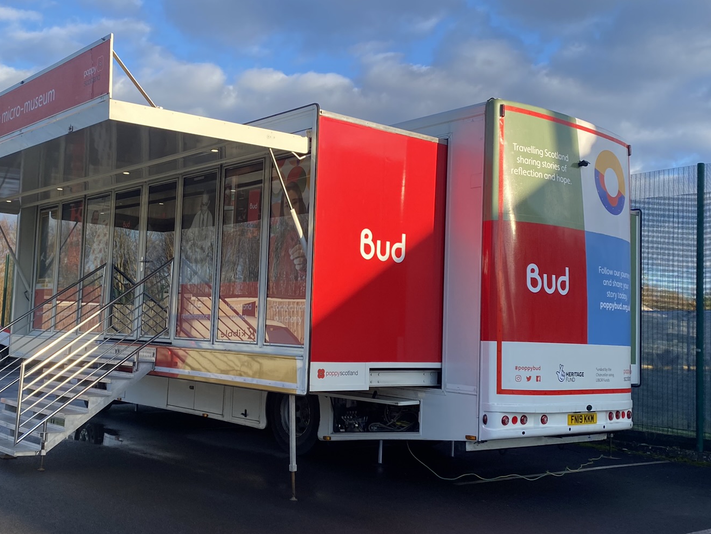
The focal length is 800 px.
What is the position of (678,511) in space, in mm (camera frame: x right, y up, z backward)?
(2836, -2156, -7227)

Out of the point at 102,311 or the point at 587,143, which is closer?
the point at 587,143

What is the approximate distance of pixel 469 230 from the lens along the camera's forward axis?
7.36m

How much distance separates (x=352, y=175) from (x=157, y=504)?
3290 mm

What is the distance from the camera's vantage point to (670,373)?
10.6 m

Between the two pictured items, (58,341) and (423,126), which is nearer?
(423,126)

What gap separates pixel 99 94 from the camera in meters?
6.28

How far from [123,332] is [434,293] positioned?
4572 mm

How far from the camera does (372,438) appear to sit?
7.65 m

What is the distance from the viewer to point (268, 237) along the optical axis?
8031 mm

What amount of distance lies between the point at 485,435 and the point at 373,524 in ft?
4.16

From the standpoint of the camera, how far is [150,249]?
9.83 meters

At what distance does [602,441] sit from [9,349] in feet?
28.7

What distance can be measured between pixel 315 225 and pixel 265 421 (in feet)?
8.92

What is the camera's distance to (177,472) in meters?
8.13

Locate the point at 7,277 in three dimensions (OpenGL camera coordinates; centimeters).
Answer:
(-997, -29, -2224)

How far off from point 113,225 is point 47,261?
7.28 ft

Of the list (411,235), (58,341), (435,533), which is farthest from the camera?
(58,341)

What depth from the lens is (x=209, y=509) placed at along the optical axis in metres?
6.56

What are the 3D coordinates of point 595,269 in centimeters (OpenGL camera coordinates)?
(230, -2, -786)

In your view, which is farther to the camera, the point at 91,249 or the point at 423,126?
the point at 91,249

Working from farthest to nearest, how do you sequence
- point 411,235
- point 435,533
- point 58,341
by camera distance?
point 58,341 → point 411,235 → point 435,533

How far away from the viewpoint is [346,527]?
6221 millimetres
